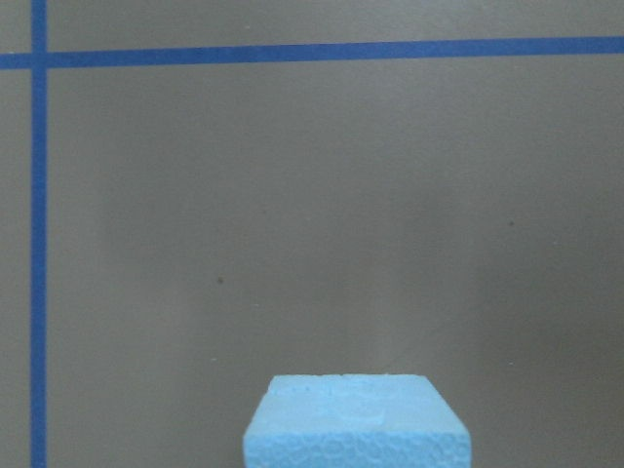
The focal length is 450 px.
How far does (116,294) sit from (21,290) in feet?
0.20

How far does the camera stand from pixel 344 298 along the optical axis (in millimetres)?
264

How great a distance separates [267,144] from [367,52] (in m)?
0.08

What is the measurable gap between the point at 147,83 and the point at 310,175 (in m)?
0.11

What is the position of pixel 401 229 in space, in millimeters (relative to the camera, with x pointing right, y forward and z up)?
(52, 263, 2)

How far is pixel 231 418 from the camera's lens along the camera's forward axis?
0.873 ft

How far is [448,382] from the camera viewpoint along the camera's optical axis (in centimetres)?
26.0

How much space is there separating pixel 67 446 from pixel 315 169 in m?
0.22

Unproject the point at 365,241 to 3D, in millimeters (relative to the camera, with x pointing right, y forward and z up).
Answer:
(31, 264, -5)

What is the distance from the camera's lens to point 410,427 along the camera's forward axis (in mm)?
121

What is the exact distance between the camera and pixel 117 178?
0.894 feet

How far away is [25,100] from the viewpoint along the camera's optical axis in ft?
0.91

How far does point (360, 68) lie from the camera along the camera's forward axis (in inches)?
10.49

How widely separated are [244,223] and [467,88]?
6.04 inches

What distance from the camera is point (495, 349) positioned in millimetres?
259

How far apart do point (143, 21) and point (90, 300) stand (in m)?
0.17

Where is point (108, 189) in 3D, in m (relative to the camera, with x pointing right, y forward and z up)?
(-0.123, 0.273, 0.026)

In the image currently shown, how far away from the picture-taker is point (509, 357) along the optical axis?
0.848 feet
